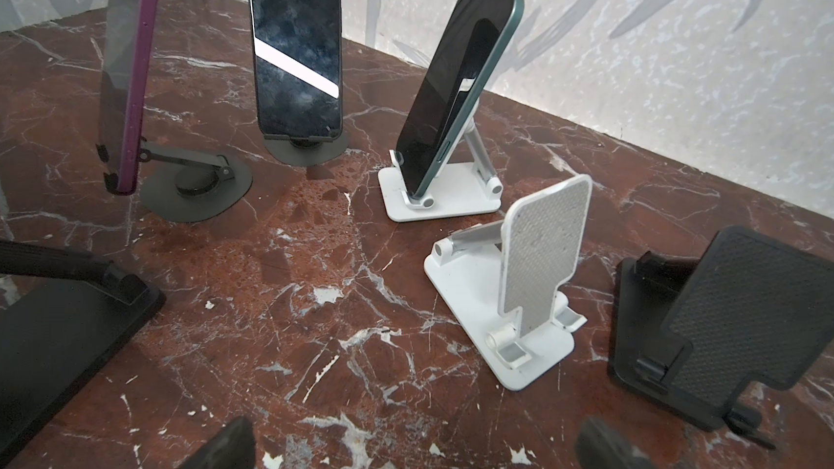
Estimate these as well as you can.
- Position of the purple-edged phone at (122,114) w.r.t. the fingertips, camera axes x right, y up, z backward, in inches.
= -7.2, 5.0, -4.4
